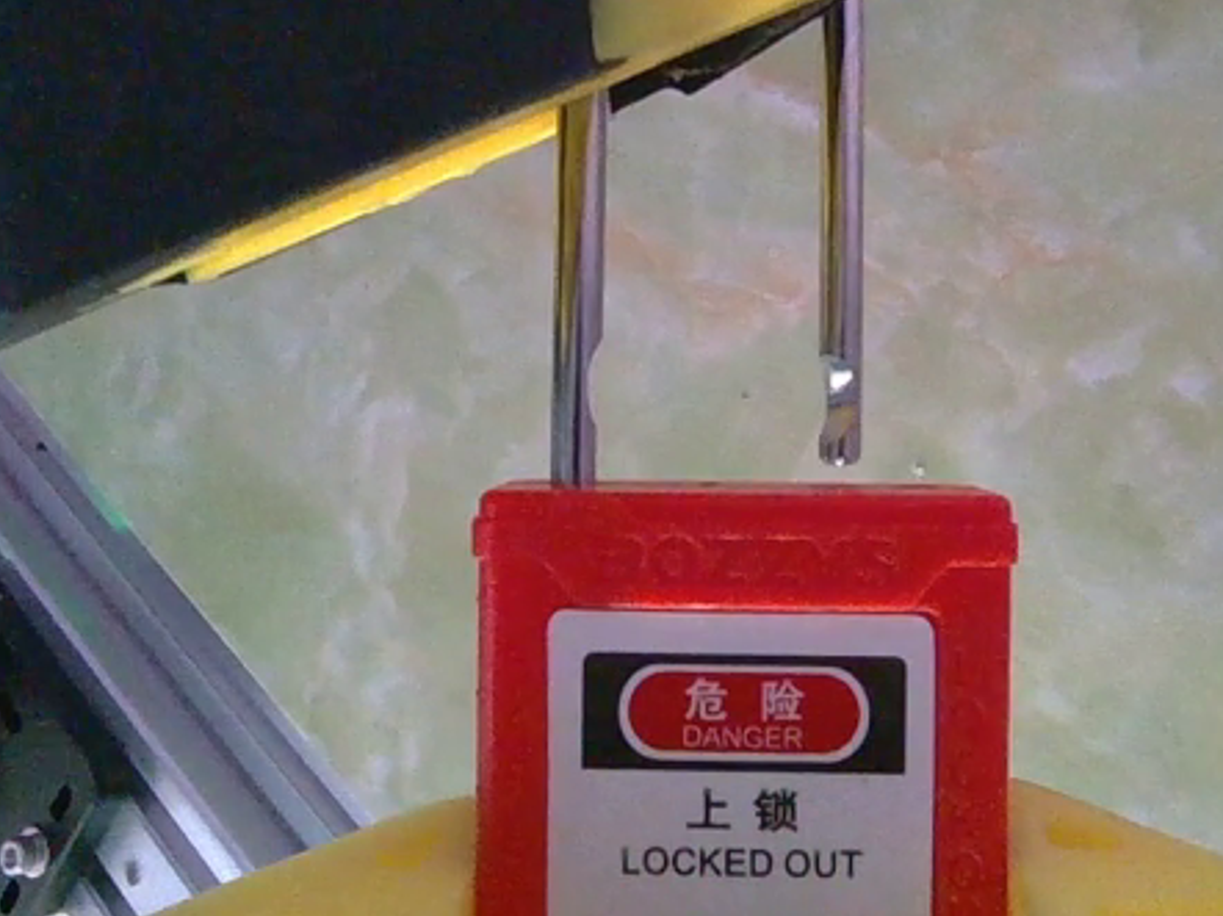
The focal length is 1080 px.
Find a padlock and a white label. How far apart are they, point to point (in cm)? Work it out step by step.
Padlock: pixel (742, 886), depth ≈ 7.3 cm
White label: pixel (742, 756), depth ≈ 7.4 cm
Difference in the image plane ≈ 0.9 cm
Depth difference = 7.4 - 7.3 = 0.1 cm
Total distance = √(difference in the image plane² + depth difference²) = √(0.9² + 0.1²) = 0.9 cm
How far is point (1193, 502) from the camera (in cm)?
18.4
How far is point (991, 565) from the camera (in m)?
0.075
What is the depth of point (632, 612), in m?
0.074
